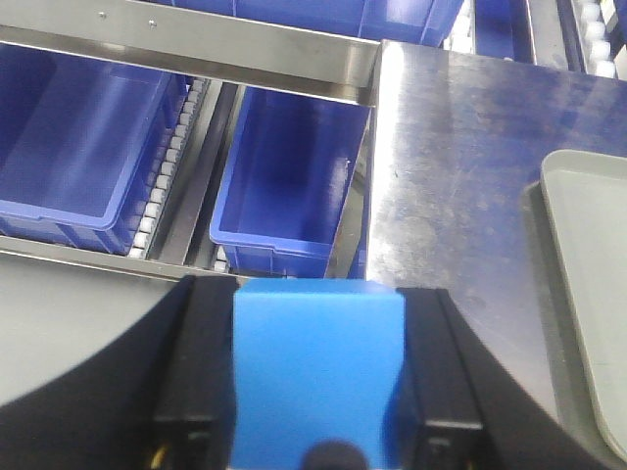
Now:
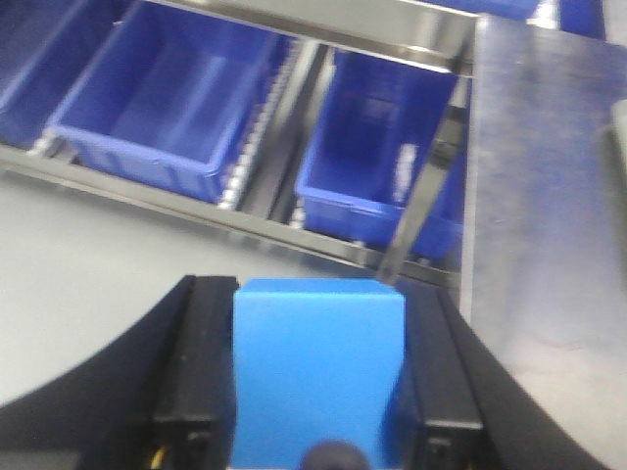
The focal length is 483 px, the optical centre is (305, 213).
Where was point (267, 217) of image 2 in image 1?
[185, 264]
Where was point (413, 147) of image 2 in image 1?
[342, 162]
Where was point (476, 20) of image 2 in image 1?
[379, 46]
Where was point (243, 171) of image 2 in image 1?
[154, 210]
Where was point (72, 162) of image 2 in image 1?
out of view
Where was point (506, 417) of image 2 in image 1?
on the gripper
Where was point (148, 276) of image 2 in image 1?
[58, 337]
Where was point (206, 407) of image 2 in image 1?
on the gripper
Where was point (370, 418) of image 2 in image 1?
moved
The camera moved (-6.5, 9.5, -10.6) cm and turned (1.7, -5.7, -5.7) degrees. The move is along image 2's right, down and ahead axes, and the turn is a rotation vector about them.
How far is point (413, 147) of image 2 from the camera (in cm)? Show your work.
Same point in image 1: (342, 162)
Lens distortion: small
Corrected for the turn = (342, 162) rotated by (-1.7, 5.7, 5.7) degrees = (395, 182)
Parallax in y = 182 - 147 = 35 px
Pixels from centre = 182 - 213 = -31 px
Depth = (focal length * move down - pixels from centre * move ahead) / parallax = (483 * 9.5 - (-31) * (-10.6)) / 35 = (4588.5 - 328.6) / 35 = 4259.9 / 35 = 121.7 cm
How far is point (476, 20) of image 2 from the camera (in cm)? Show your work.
Same point in image 1: (379, 46)
Lens distortion: small
Corrected for the turn = (379, 46) rotated by (-1.7, 5.7, 5.7) degrees = (444, 69)
Parallax in y = 69 - 20 = 49 px
Pixels from centre = 69 - 213 = -144 px
Depth = (focal length * move down - pixels from centre * move ahead) / parallax = (483 * 9.5 - (-144) * (-10.6)) / 49 = (4588.5 - 1526.4) / 49 = 3062.1 / 49 = 62.5 cm
